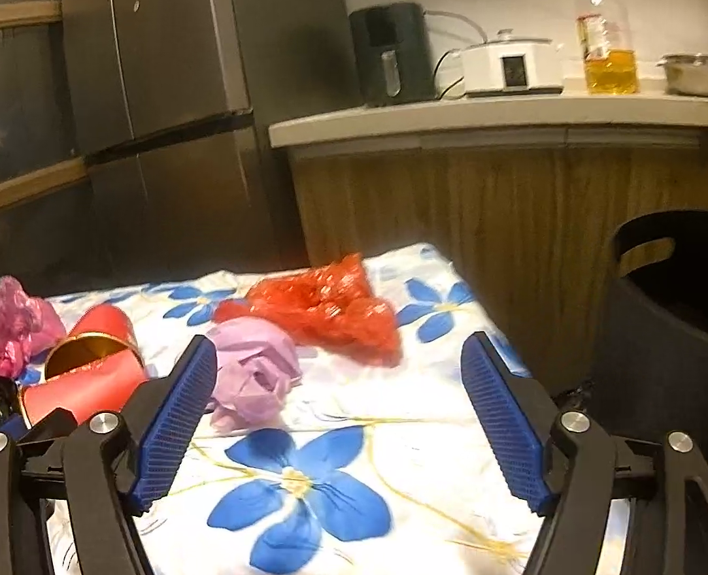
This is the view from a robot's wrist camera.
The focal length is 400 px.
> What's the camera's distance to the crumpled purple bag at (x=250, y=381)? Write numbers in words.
twenty-three centimetres
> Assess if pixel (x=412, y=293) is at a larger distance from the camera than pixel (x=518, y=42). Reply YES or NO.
NO
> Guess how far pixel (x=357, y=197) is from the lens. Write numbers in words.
eighty-nine centimetres
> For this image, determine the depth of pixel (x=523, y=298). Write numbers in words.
eighty-three centimetres
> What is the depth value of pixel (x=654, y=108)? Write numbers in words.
fifty-three centimetres
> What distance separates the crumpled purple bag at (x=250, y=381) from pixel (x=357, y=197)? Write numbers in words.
seventy-one centimetres
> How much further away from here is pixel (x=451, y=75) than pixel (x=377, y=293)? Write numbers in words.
sixty-seven centimetres
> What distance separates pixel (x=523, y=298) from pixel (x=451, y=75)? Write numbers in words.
seventy-two centimetres
